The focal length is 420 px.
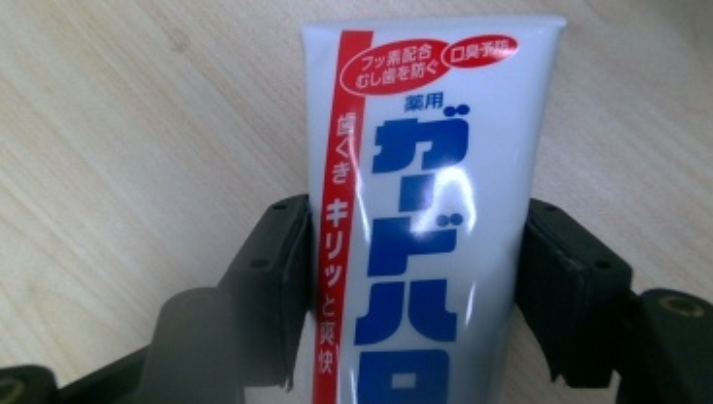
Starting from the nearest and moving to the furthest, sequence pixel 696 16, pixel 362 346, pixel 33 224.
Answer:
pixel 362 346
pixel 696 16
pixel 33 224

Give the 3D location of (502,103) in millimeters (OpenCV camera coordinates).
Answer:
(26, -17, 74)

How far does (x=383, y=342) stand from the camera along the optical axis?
0.076 meters

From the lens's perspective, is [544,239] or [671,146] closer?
[544,239]

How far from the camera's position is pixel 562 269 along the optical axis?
0.070 metres

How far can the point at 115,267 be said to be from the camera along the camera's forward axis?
119 millimetres

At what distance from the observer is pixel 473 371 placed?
77 mm

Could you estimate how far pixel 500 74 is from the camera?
0.073 meters

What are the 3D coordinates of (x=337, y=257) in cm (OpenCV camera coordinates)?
(-0.3, 1.0, 7.8)

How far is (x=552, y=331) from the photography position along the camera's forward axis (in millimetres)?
73

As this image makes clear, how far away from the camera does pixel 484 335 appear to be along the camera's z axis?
0.078 meters

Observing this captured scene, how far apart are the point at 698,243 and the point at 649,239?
1.2 centimetres

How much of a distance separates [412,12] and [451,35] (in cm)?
3.9

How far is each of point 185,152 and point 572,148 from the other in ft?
0.332

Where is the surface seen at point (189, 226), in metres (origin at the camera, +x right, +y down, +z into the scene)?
(-0.045, 0.007, 0.116)

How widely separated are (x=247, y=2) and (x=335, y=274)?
79 millimetres

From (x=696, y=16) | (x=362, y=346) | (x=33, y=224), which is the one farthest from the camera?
(x=33, y=224)

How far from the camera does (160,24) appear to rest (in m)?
0.115

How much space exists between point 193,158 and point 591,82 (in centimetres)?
10.5

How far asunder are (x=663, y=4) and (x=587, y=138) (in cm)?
3.7

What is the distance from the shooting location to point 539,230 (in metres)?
0.079

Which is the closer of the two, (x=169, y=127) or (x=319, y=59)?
(x=319, y=59)

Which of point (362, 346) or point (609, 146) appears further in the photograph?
point (609, 146)
